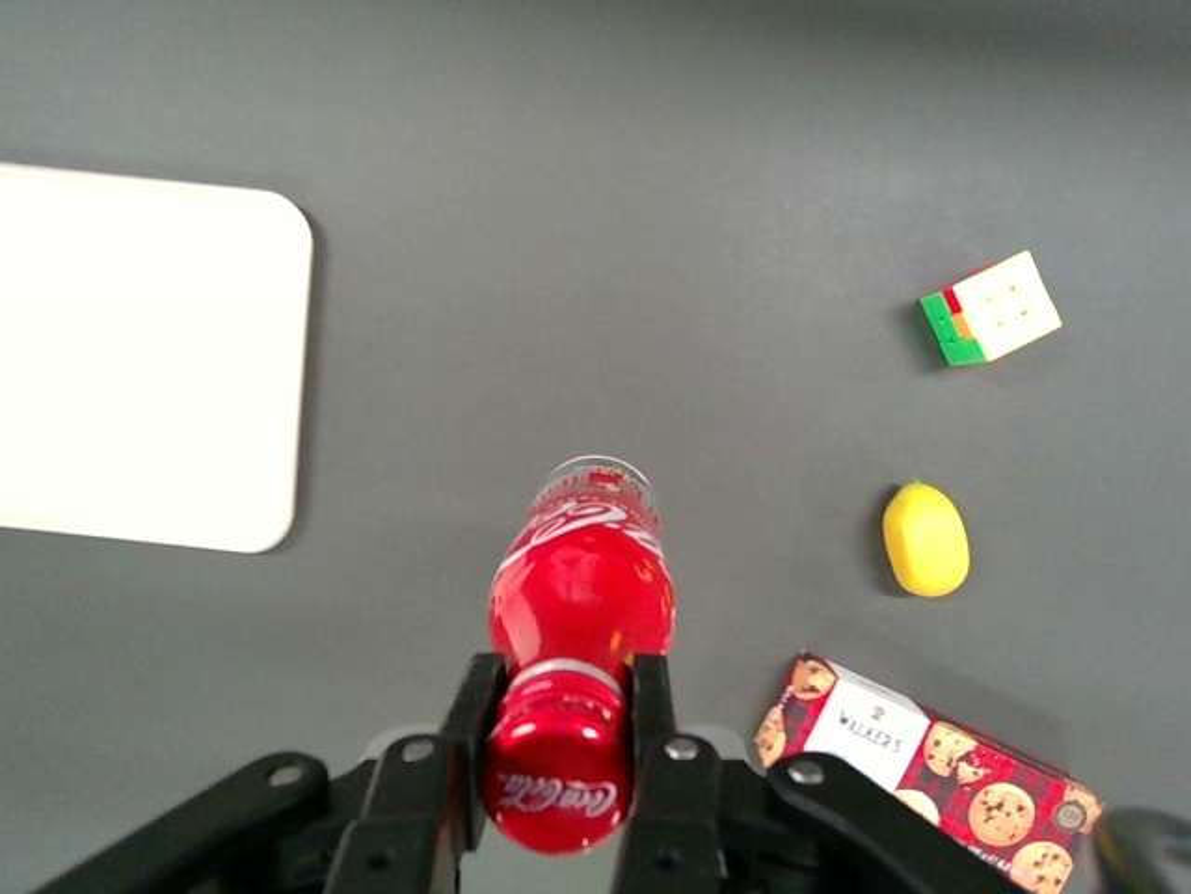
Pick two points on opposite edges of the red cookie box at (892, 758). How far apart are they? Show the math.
Actual size: about 23.9 cm
Edges: (779, 704), (1078, 846)
Apparent size = sqrt((1078 - 779)^2 + (846 - 704)^2) = 331 px
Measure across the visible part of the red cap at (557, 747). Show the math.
Actual size: about 3.4 cm
Edges: (557, 660), (557, 853)
Apparent size = 853 - 660 = 193 px
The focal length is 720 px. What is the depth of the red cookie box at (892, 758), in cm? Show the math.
Depth = focal length * actual size / apparent size = 720 * 23.9 / 331 = 52.0 cm
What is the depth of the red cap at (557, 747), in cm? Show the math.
Depth = focal length * actual size / apparent size = 720 * 3.4 / 193 = 12.7 cm
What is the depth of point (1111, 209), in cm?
52.6
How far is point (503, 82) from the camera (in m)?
0.520
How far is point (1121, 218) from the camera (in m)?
0.527
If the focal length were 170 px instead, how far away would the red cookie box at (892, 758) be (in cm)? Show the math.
Depth = focal length * actual size / apparent size = 170 * 23.9 / 331 = 12.3 cm
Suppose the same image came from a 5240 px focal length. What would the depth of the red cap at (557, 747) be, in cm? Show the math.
Depth = focal length * actual size / apparent size = 5240 * 3.4 / 193 = 92.3 cm
